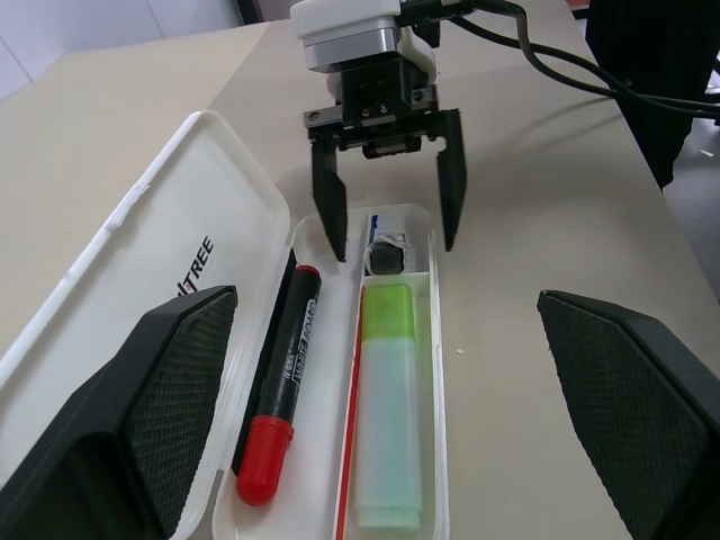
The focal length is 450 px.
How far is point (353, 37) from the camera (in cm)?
19.4
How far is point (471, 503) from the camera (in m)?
0.166
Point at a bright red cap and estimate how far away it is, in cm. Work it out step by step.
Location: (271, 432)
Endpoints: (243, 455), (282, 466)
Size in pixels = √((282 - 243)² + (466 - 455)²) = 41 px
Actual size ≈ 1.7 cm
Depth = focal length × actual size / size in pixels = 450 × 1.7 / 41 = 18.7 cm
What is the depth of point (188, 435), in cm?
7.4
